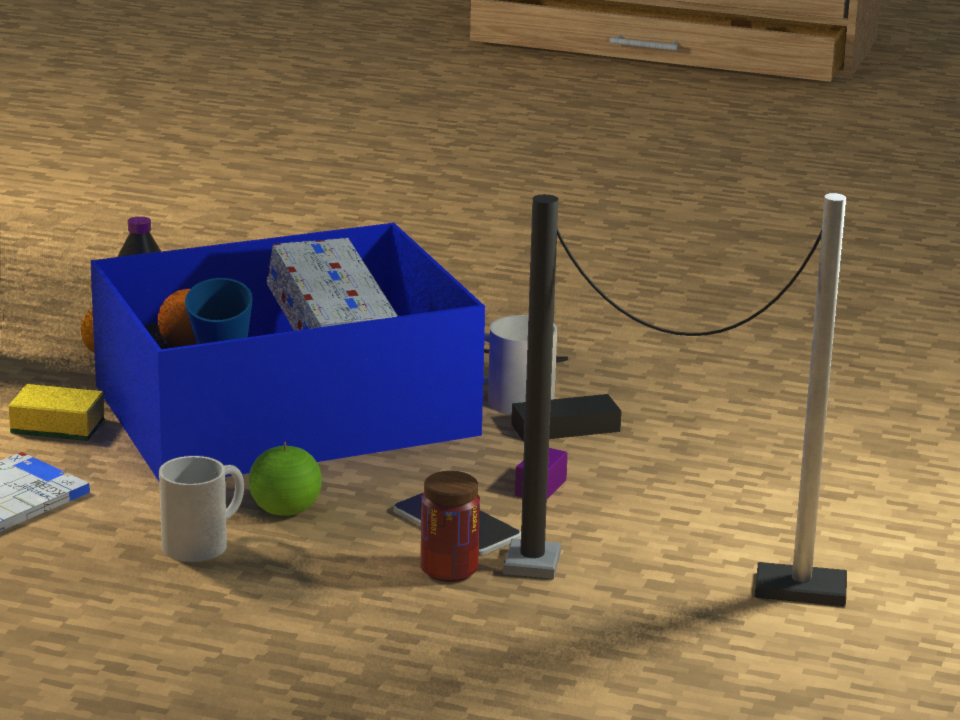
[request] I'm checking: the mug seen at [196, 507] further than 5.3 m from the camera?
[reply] no
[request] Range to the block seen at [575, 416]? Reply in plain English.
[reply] The block seen at [575, 416] is at a depth of 2.90 m.
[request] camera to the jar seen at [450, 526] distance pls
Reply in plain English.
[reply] The jar seen at [450, 526] lies at roughly 2.54 m from the camera.
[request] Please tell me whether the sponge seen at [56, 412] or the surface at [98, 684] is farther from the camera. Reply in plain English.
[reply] Of the sponge seen at [56, 412] and the surface at [98, 684], the one farther from the camera is the sponge seen at [56, 412].
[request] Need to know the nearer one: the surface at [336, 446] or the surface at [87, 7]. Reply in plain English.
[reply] Comparing the surface at [336, 446] with the surface at [87, 7], the nearer to the camera is the surface at [336, 446].
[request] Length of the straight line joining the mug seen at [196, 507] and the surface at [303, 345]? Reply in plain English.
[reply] In the real scene, the mug seen at [196, 507] and the surface at [303, 345] are separated by 0.28 m, point to point.
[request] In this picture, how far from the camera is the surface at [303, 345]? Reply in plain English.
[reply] In this image, the depth of the surface at [303, 345] is roughly 2.76 m.
